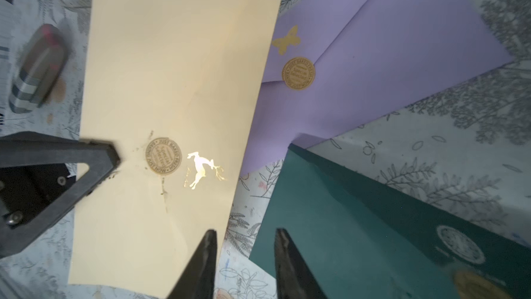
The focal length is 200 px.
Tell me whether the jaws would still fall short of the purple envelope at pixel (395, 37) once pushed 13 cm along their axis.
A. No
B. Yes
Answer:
A
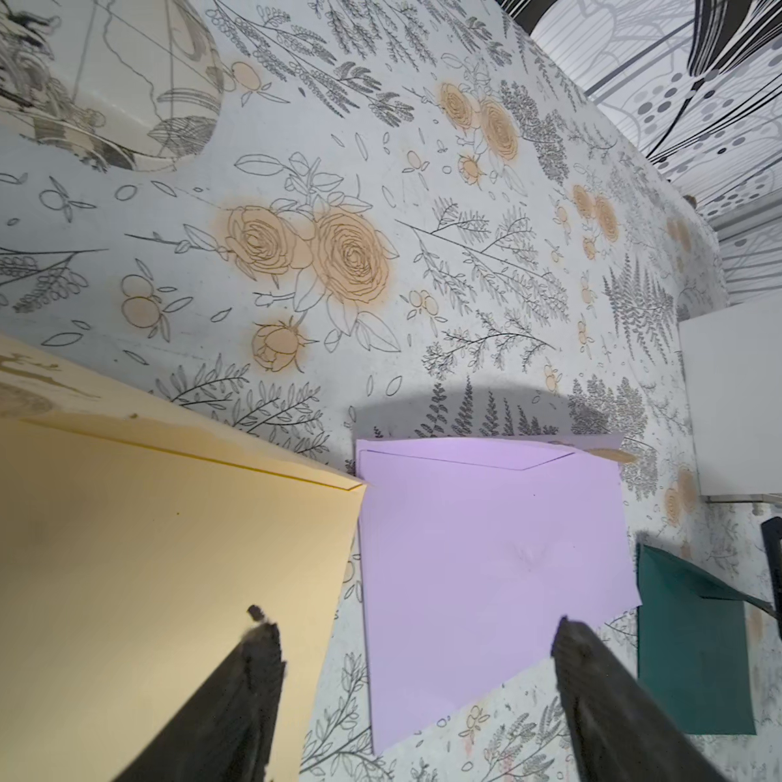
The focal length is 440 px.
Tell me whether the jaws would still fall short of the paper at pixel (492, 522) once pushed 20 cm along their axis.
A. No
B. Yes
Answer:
A
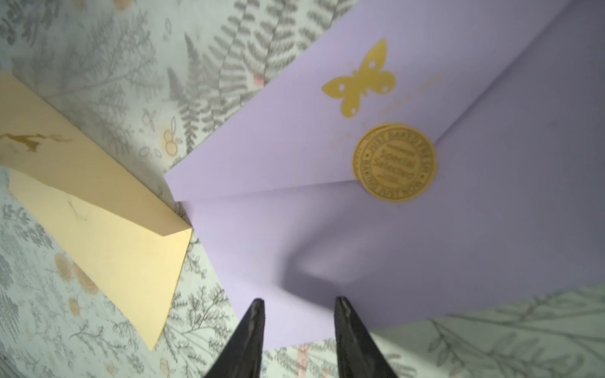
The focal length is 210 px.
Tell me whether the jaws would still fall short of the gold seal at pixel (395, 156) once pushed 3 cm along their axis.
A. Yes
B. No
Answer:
B
